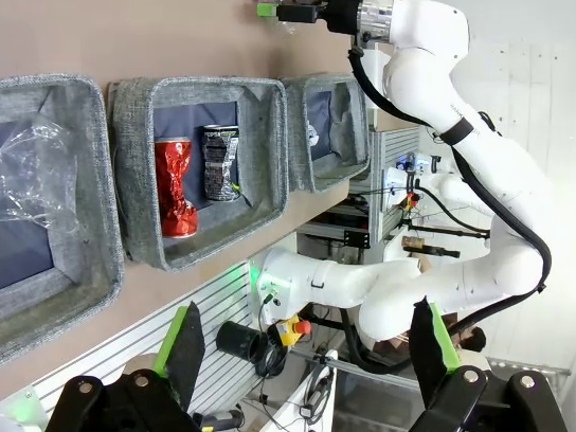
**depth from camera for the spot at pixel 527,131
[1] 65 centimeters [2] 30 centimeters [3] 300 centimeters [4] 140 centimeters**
3

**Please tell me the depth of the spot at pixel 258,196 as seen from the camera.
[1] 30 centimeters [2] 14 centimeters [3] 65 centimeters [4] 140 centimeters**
3

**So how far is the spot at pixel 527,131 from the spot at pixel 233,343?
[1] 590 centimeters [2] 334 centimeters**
2

